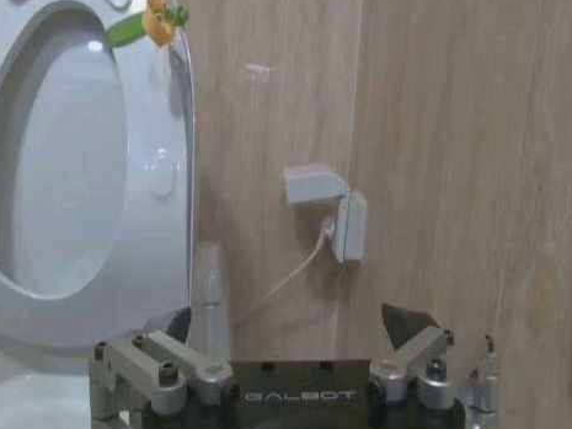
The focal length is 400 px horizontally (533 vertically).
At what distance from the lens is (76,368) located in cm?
55.0

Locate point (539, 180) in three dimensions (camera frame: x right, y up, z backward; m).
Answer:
(0.199, 0.020, -0.318)

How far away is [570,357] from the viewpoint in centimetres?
28.1

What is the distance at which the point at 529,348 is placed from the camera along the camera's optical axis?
318 millimetres

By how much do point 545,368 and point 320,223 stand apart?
0.549 metres

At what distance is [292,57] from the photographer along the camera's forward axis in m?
0.811

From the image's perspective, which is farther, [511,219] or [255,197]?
[255,197]

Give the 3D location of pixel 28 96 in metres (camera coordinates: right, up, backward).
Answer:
(-0.366, 0.126, -0.550)

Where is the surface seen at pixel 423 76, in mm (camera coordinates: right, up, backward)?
(186, 140, -542)

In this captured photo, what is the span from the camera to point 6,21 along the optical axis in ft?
1.726

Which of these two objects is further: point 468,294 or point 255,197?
point 255,197

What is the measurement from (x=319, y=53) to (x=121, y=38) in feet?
1.352

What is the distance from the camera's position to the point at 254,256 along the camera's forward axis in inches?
33.21

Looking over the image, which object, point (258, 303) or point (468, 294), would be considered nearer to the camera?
point (468, 294)

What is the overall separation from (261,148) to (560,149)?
587 millimetres

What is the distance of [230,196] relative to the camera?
832mm

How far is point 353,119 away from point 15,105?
59.0cm

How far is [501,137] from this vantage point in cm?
36.8

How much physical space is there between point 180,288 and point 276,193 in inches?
15.11

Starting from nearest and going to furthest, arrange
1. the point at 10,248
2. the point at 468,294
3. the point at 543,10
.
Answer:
the point at 543,10 < the point at 468,294 < the point at 10,248

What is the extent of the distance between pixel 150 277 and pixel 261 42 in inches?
18.62

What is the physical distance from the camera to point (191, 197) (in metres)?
0.474

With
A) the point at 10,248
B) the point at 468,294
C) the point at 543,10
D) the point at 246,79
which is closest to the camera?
the point at 543,10
